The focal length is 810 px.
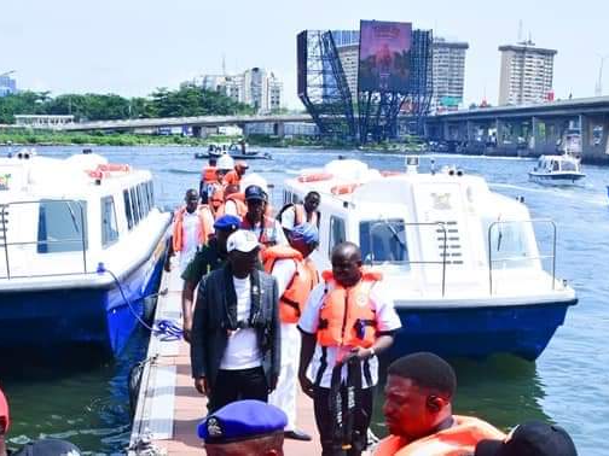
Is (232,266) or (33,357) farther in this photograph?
(33,357)

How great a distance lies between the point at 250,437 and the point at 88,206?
8.49m

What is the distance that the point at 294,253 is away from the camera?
5840 millimetres

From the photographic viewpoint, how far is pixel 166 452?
6.39 metres

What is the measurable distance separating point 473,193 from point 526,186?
40.4 meters

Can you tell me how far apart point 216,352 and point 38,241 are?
5509 mm

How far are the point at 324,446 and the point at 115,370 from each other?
599 cm

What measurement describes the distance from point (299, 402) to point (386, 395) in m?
4.58

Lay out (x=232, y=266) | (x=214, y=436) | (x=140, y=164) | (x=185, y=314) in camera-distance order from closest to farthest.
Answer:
(x=214, y=436), (x=232, y=266), (x=185, y=314), (x=140, y=164)

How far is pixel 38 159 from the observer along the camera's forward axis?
1119cm

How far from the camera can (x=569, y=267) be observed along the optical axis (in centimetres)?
2142

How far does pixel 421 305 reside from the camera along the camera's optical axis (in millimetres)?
9377

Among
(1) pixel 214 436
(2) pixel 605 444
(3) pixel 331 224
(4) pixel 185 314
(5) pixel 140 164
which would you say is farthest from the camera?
(5) pixel 140 164

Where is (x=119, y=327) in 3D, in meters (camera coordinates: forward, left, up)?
(10.72, 2.45, -1.32)

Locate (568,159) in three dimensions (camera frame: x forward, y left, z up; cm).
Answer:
(4987, -1621, 419)

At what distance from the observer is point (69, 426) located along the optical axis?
29.9 ft

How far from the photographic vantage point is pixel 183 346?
936cm

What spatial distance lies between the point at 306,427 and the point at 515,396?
431 cm

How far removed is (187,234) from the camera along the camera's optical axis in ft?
35.7

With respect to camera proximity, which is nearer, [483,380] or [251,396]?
[251,396]

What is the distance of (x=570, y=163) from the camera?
162 ft

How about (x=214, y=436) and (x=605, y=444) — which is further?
(x=605, y=444)

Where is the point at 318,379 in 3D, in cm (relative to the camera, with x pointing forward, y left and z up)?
(546, -9, -102)
